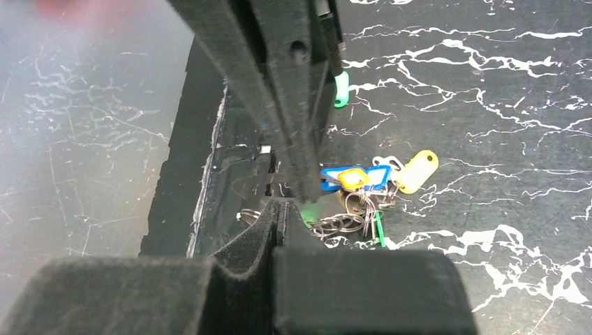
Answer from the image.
In camera coordinates, the spot at (x=524, y=17) has a depth of 0.340 m.
Along the camera's viewing axis, the spot at (x=125, y=91) is 0.380 m out.
Measured point to point, the spot at (x=125, y=91) and the spot at (x=524, y=17) are 0.483 m apart.
The scene depth at the spot at (x=241, y=170) is 0.312 m.
From where the picture was taken, the spot at (x=274, y=208) is about 0.133 m away.
From where the picture was taken, the spot at (x=216, y=194) is about 0.306 m away.
Of the two, the spot at (x=516, y=13) and the spot at (x=377, y=244), the farther is the spot at (x=516, y=13).
